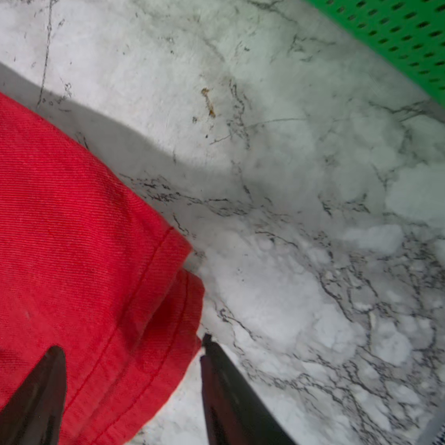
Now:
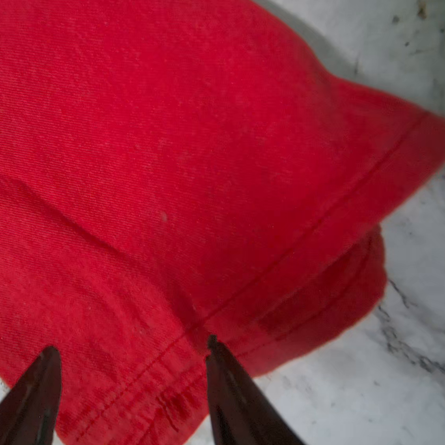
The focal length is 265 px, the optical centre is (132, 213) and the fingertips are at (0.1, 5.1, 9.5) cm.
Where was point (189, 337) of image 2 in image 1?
[70, 411]
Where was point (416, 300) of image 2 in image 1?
[260, 332]
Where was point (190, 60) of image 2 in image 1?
[25, 182]
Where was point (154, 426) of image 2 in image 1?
out of view
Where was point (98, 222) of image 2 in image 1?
out of view
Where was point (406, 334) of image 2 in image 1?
[259, 362]
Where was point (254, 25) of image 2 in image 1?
[65, 154]
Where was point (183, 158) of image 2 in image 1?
[30, 265]
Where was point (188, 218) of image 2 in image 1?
[45, 312]
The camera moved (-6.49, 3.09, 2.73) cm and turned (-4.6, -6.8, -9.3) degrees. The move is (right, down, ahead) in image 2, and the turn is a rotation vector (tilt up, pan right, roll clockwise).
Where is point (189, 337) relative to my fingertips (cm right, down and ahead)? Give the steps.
Match in image 1: (70, 411)
Lens distortion: small
Without the rotation = (70, 411) rotated by (4.6, 6.8, 9.3) degrees = (78, 366)
Parallax in x = 78 - 189 = -111 px
Pixels from centre = 78 - 132 = -54 px
Depth = (focal length * move right - pixels from centre * move ahead) / parallax = (265 * (-6.49) - (-54) * 2.73) / (-111) = (-1719.85 - (-147.42)) / (-111) = -1572.43 / (-111) = 14.2 cm
Right of the camera ≈ 3.0 cm
Down from the camera ≈ 6.2 cm
From the fingertips = (right, down, depth) - fingertips = (3.0, 6.2, 14.2) - (0.1, 5.1, 9.5) = (2.9, 1.1, 4.7) cm
Between the fingers? no
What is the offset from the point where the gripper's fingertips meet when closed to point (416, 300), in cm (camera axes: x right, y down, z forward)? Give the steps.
Match in image 1: (260, 332)
Lens distortion: small
Without the rotation = (260, 332) rotated by (4.6, 6.8, 9.3) degrees = (275, 336)
Parallax in x = 275 - 416 = -141 px
Pixels from centre = 275 - 132 = 143 px
Depth = (focal length * move right - pixels from centre * move ahead) / parallax = (265 * (-6.49) - 143 * 2.73) / (-141) = (-1719.85 - 390.39) / (-141) = -2110.24 / (-141) = 15.0 cm
Right of the camera ≈ 16.1 cm
Down from the camera ≈ 4.6 cm
From the fingertips = (right, down, depth) - fingertips = (16.1, 4.6, 15.0) - (0.1, 5.1, 9.5) = (16.0, -0.5, 5.5) cm
Between the fingers? no
